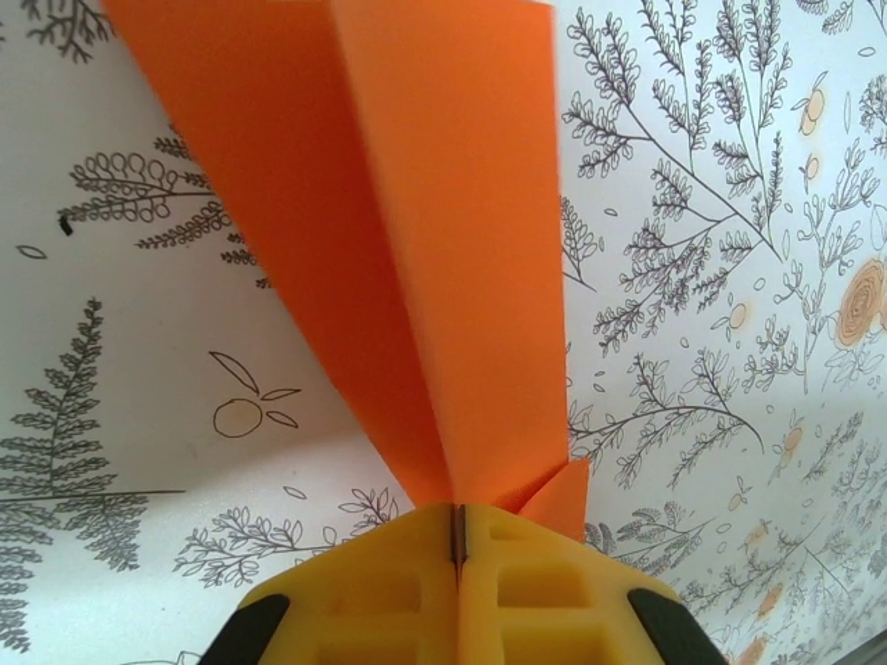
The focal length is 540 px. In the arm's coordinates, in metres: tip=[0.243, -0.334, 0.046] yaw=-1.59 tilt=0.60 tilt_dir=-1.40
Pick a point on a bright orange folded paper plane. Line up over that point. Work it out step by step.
Bright orange folded paper plane: at (417, 250)
Going straight down, the gripper lands at: (389, 463)
Gap right in the picture ≈ 0.005 m
Gap up in the picture ≈ 0.046 m
Picture right, in the arm's axes = (cos(yaw), sin(yaw)) = (cos(-1.59), sin(-1.59)) = (-0.019, -1.000)
Picture up, in the arm's axes = (-sin(yaw), cos(yaw)) = (1.000, -0.019)
Move = gap right × picture right + gap up × picture up = 0.005 × (-0.019, -1.000) + 0.046 × (1.000, -0.019) = (0.046, -0.006) m
Goal = tip + move = (0.243, -0.334) + (0.046, -0.006) = (0.289, -0.340) m
Length of the move = √(0.046² + (-0.006)²) = 0.046 m
Lined up already (within 0.02 m)? 0.046 ≥ 0.02, so no
